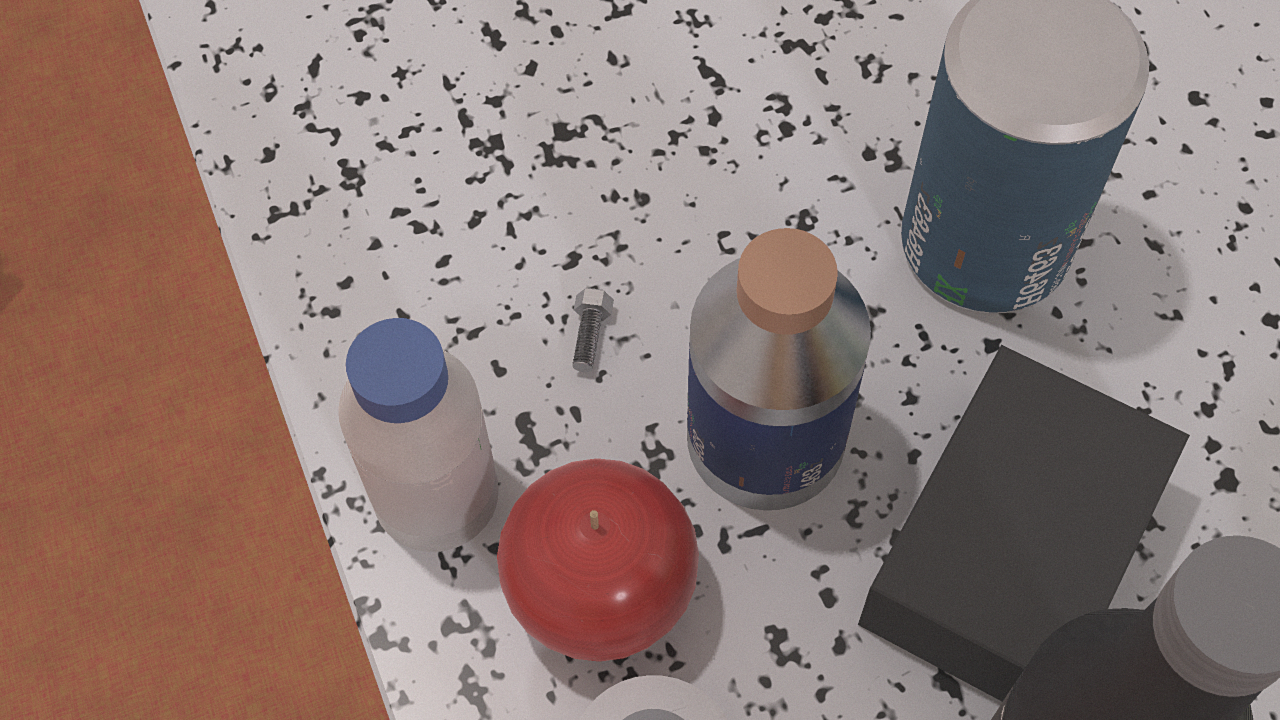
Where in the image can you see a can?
[1019,146]

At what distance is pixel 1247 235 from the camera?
0.661 meters

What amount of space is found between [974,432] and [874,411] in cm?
5.6

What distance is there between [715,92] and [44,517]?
37.90 inches

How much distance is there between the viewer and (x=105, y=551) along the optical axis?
144.1cm

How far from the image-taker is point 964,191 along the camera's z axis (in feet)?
1.910

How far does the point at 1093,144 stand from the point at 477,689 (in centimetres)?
27.3

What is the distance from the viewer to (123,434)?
4.887 feet

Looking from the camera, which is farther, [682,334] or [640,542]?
[682,334]

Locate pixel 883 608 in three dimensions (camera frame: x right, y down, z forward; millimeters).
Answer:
(81, 82, 566)

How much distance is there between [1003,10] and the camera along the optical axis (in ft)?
1.836

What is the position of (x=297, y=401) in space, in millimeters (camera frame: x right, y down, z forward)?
(-127, 15, 634)

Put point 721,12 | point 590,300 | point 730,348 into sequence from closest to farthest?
point 730,348
point 590,300
point 721,12

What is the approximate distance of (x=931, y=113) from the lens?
58.4 cm

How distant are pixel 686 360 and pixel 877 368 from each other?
71 millimetres

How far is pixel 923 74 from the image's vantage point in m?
0.697

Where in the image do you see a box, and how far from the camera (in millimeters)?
(1020, 523), 566 millimeters

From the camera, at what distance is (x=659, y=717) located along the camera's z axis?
57.1 cm

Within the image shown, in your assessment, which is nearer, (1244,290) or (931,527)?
(931,527)
